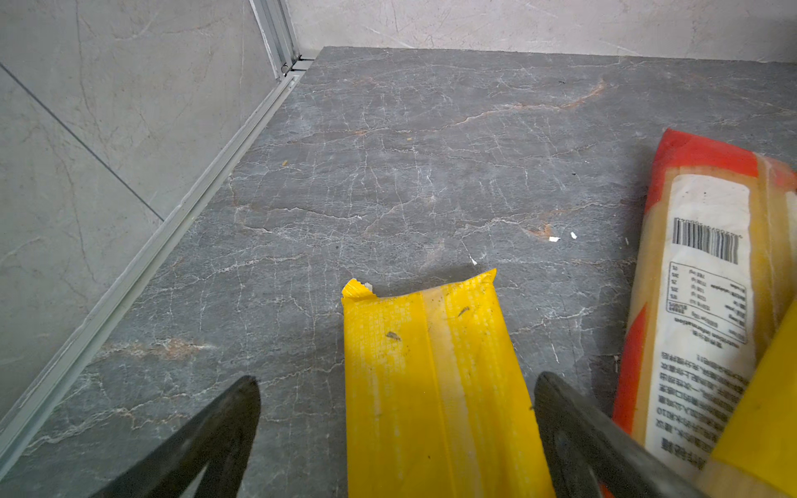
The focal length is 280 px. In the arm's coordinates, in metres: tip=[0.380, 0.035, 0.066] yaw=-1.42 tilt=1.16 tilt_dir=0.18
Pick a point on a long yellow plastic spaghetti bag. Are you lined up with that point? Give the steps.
Long yellow plastic spaghetti bag: at (435, 388)
Where the gripper would land if lowered straight down: (399, 413)
Offset right in the image ~ 0.015 m
Offset up in the image ~ 0.008 m
Image right, in the arm's axes = (cos(yaw), sin(yaw)) = (cos(-1.42), sin(-1.42)) = (0.150, -0.989)
Image up, in the arm's axes = (-sin(yaw), cos(yaw)) = (0.989, 0.150)
Move = offset right * image right + offset up * image up = 0.015 * (0.150, -0.989) + 0.008 * (0.989, 0.150) = (0.010, -0.014) m
New position = tip + move = (0.380, 0.035) + (0.010, -0.014) = (0.390, 0.021) m
Length of the move = sqrt(0.010**2 + (-0.014)**2) = 0.017 m
Lined up (within 0.02 m)? 0.017 < 0.02, so yes
